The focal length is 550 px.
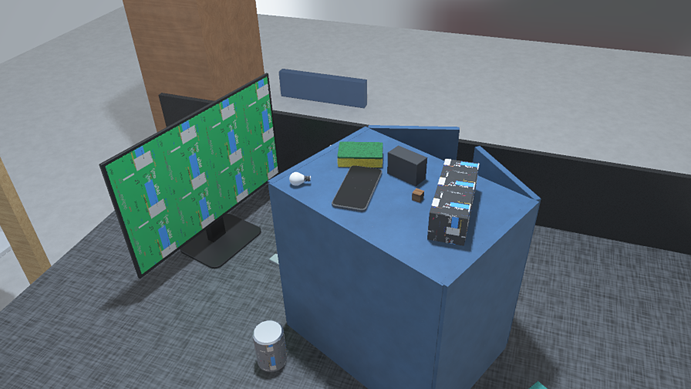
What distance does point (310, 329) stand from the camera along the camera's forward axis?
4.512 feet

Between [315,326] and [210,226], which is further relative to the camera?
[210,226]

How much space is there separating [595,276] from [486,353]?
0.52 m

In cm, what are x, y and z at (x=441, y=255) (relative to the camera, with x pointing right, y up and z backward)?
(17.4, -11.0, -99.2)

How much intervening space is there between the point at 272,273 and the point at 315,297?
0.37 metres

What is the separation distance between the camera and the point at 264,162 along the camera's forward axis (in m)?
1.79

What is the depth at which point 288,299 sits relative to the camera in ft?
4.55

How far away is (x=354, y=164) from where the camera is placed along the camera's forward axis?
1225 millimetres

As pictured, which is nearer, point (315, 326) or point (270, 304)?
point (315, 326)

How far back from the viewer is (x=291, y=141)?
1.92 metres

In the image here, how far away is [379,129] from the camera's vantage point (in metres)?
1.38

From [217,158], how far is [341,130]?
0.44m

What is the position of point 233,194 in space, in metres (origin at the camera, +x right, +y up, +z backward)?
(-0.350, 0.001, -1.713)

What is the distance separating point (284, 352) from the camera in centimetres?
133.8

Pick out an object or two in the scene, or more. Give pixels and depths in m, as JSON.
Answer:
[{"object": "phone", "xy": [357, 188], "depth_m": 1.151}, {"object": "box", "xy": [406, 165], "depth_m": 1.153}, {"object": "can", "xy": [270, 346], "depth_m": 1.283}]

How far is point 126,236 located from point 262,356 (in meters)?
0.47

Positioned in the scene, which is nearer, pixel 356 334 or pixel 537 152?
pixel 356 334

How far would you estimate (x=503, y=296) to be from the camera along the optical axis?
3.922ft
